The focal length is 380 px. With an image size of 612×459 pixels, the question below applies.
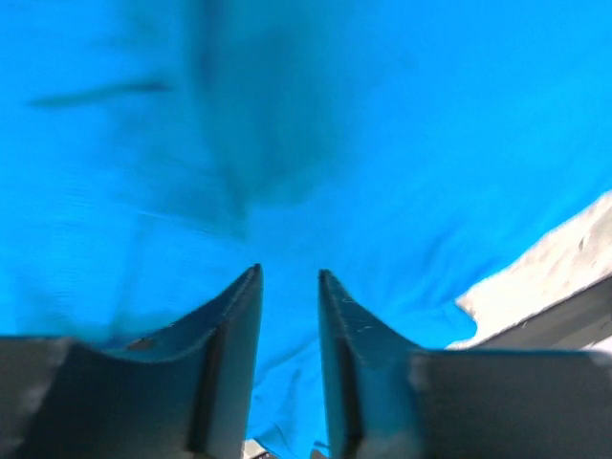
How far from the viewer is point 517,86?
0.595 feet

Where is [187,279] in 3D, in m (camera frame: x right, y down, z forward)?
(-0.057, 0.023, 0.183)

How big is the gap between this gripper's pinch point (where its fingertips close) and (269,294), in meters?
0.061

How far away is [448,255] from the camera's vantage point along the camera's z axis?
0.238 meters

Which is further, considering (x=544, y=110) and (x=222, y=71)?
(x=544, y=110)

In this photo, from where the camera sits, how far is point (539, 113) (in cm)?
19.6

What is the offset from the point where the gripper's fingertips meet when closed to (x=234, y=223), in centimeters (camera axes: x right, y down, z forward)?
(-2.6, -2.2, 2.4)

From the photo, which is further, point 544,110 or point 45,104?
point 544,110

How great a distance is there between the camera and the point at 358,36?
14.3 cm

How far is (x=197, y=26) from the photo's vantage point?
0.123 m

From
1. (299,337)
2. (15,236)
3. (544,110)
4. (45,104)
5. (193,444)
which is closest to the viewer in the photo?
(193,444)

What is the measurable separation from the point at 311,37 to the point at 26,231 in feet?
0.431

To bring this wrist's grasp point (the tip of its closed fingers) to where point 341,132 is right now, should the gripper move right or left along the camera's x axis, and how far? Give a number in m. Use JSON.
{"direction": "right", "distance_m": 0.022}

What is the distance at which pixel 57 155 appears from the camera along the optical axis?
0.431 ft

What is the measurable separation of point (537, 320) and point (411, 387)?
0.379 metres

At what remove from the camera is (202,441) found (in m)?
0.072

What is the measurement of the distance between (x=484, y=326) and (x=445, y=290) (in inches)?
3.71

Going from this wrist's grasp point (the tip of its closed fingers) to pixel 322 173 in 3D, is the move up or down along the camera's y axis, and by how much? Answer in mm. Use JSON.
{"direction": "up", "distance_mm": 45}

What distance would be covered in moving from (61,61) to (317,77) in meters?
0.087

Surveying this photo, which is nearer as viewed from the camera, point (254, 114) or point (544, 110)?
point (254, 114)

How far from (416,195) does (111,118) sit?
0.147 m

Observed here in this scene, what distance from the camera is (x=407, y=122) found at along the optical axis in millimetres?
173

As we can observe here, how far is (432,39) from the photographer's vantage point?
0.153m

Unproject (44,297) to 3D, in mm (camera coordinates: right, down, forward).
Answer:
(-114, 29, 162)

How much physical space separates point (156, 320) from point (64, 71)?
0.397 feet

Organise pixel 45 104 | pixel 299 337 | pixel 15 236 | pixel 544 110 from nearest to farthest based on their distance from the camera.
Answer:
1. pixel 45 104
2. pixel 15 236
3. pixel 544 110
4. pixel 299 337

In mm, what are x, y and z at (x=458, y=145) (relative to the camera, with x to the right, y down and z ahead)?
(79, -44, 190)
